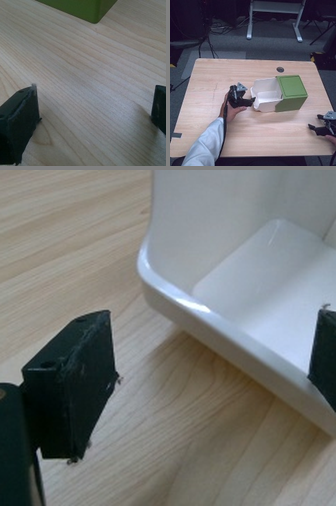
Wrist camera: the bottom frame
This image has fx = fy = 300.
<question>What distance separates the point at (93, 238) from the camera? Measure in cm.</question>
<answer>22.8 centimeters</answer>
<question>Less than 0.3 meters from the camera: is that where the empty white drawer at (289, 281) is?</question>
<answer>Yep</answer>
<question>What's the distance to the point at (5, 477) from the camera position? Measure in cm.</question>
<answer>5.2 centimeters</answer>
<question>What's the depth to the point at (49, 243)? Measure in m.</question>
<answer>0.223 meters</answer>
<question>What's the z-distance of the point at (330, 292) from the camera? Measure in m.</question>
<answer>0.196 meters</answer>
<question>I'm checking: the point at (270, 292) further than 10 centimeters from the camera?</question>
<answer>Yep</answer>
